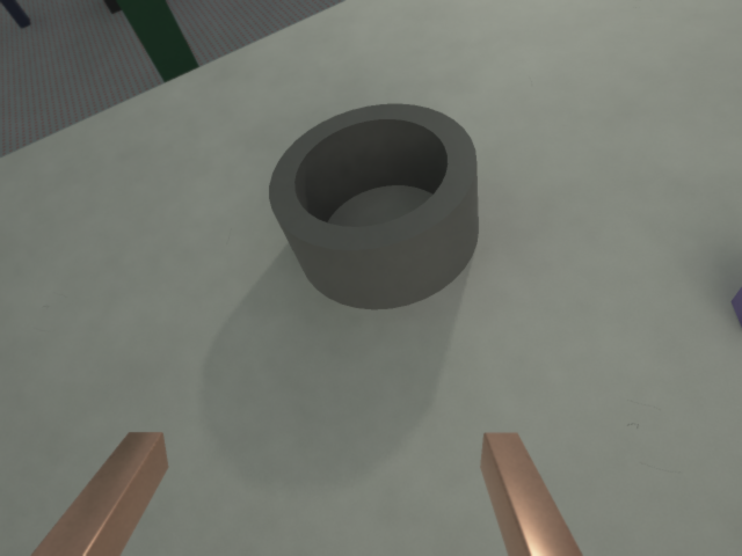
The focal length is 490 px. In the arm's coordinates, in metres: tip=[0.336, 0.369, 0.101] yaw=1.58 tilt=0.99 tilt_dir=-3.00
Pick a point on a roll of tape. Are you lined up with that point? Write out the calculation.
Roll of tape: pixel (368, 163)
Where the gripper would land if lowered straight down: (382, 514)
Offset right in the image ~ 0.000 m
Offset up in the image ~ 0.184 m
Image right, in the arm's axes = (cos(yaw), sin(yaw)) = (cos(1.58), sin(1.58)) = (-0.009, 1.000)
Image up, in the arm's axes = (-sin(yaw), cos(yaw)) = (-1.000, -0.009)
Move = offset right * image right + offset up * image up = 0.000 * (-0.009, 1.000) + 0.184 * (-1.000, -0.009) = (-0.184, -0.002) m
New position = tip + move = (0.336, 0.369) + (-0.184, -0.002) = (0.152, 0.367) m
Distance to move = sqrt((-0.184)**2 + (-0.002)**2) = 0.184 m
Lined up (within 0.02 m)? 0.184 >= 0.02, so no
